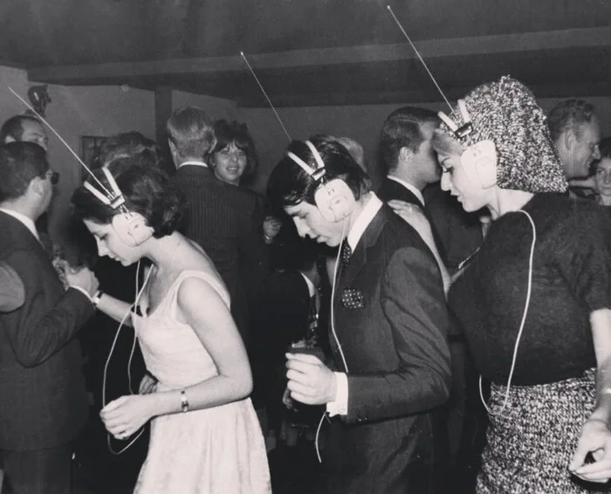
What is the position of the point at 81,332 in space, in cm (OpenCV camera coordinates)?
(-145, 55, 407)

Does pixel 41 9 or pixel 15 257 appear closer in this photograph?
pixel 15 257

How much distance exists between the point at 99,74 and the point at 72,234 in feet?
5.59

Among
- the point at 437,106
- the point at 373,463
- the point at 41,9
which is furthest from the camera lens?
the point at 437,106

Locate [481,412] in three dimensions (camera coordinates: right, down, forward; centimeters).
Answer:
(101, 95, 359)

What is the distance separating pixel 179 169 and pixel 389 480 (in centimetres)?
226

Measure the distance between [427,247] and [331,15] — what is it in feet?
10.2

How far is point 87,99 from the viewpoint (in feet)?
23.0

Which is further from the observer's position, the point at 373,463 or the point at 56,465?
the point at 56,465

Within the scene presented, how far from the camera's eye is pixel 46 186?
2395 mm

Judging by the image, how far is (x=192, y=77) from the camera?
681 cm

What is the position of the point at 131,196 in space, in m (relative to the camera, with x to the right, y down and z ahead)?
(-0.55, -0.16, 1.98)

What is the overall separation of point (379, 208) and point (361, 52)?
13.0ft

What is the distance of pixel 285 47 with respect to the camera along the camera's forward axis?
18.1 feet

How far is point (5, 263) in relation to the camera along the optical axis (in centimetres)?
220

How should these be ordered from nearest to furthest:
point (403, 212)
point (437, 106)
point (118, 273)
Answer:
point (403, 212), point (118, 273), point (437, 106)

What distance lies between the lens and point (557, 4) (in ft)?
13.1

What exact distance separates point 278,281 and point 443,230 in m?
1.05

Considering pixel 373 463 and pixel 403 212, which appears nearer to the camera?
pixel 373 463

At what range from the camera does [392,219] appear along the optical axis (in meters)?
1.73

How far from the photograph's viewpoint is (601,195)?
11.6 ft

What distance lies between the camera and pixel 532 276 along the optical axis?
56.8 inches

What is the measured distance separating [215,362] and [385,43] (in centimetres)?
402
